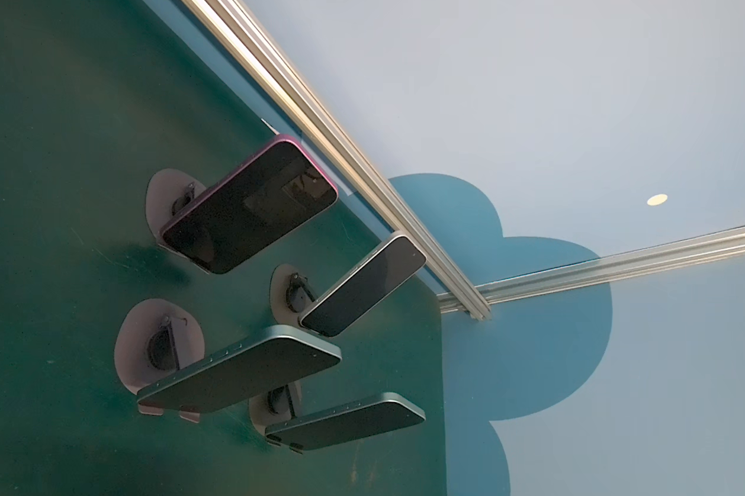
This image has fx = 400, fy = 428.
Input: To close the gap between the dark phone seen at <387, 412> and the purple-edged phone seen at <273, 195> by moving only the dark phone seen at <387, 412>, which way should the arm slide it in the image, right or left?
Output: Left.
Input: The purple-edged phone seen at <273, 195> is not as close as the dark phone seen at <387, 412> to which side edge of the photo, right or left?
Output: Right.
